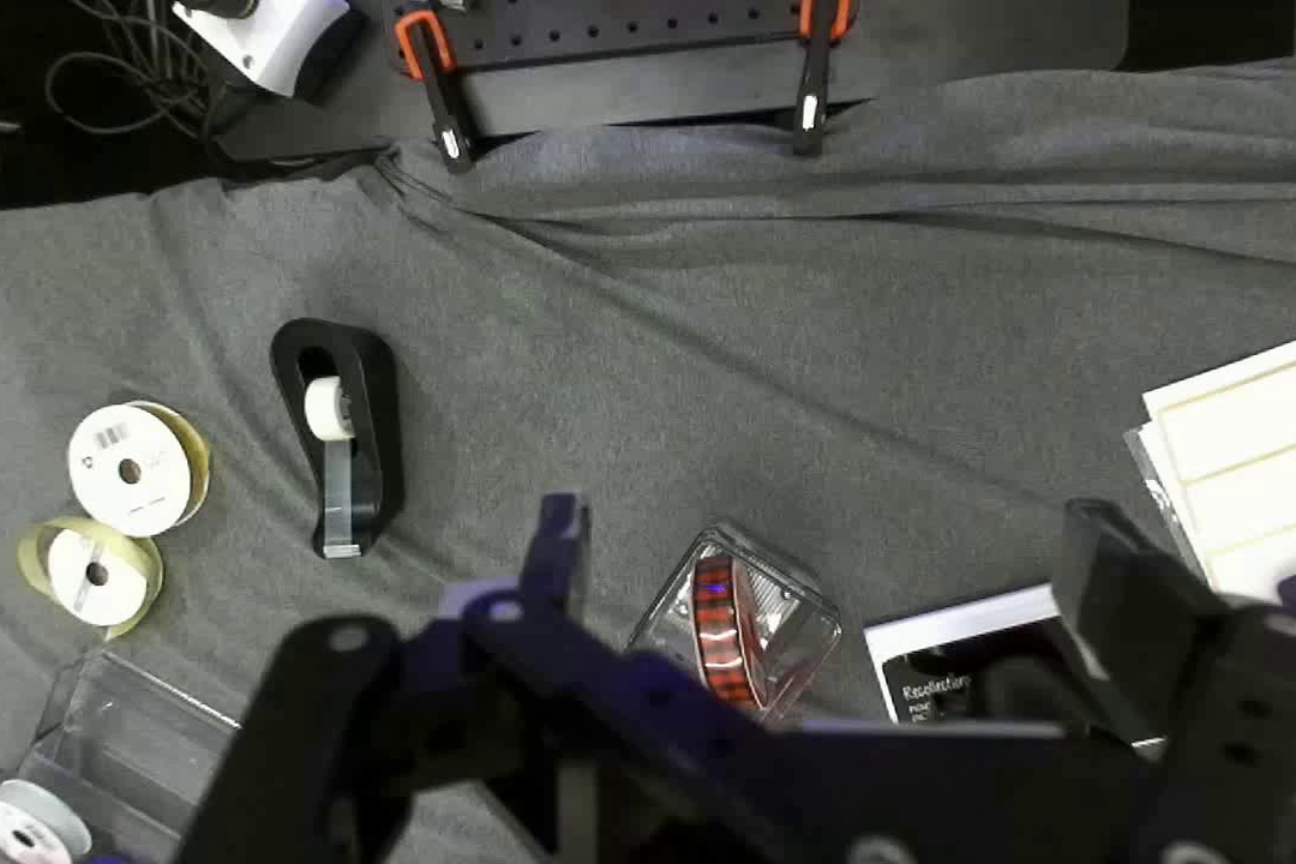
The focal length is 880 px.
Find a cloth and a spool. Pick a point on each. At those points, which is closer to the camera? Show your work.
Cloth: at (831, 349), depth ≈ 59.0 cm
Spool: at (137, 451), depth ≈ 65.5 cm
Comparison: 59.0 < 65.5
Answer: cloth
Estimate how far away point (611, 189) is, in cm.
58.2
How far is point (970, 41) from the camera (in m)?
0.546
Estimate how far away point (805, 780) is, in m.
0.078
